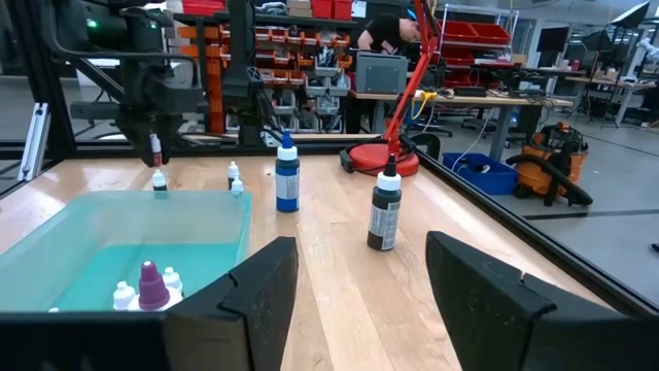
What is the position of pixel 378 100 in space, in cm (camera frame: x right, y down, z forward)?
(30.9, -57.9, 221.0)

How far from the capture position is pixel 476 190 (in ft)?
1.81

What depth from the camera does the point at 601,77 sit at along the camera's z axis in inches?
165.96

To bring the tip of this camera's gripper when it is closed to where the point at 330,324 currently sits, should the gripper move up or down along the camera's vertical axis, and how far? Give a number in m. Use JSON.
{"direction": "down", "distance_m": 0.101}

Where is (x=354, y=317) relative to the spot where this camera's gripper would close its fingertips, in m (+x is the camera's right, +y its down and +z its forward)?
(0.010, 0.099, 0.192)

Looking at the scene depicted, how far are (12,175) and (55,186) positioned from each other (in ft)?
0.27

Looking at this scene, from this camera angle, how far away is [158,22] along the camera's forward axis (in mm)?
428

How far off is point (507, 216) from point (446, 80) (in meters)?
2.65

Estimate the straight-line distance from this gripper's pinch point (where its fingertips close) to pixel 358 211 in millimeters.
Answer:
387

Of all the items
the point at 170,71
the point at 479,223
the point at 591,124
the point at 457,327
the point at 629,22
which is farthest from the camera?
the point at 591,124

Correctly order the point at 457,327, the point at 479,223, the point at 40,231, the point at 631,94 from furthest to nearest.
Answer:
1. the point at 631,94
2. the point at 479,223
3. the point at 40,231
4. the point at 457,327

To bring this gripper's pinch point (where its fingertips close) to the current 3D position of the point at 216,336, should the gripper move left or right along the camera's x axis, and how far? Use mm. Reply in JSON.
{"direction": "left", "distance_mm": 27}

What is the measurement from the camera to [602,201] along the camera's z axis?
2.54m

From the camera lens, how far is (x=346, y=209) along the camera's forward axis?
1.628ft

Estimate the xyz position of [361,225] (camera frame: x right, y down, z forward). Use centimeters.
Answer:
(4.1, 5.0, 45.6)

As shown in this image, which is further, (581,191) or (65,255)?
(581,191)

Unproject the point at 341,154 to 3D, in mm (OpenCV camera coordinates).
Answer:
(19, -68, 667)

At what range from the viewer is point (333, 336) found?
11.09 inches

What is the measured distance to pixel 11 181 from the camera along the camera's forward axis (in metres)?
0.51

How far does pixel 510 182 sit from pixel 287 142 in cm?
248.4

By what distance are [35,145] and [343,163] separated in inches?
20.42

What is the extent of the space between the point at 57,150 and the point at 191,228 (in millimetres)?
392

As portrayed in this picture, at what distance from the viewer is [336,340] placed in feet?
0.91

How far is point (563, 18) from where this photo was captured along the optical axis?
13.846 feet

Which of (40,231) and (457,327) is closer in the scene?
(457,327)

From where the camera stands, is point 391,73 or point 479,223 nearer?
point 479,223
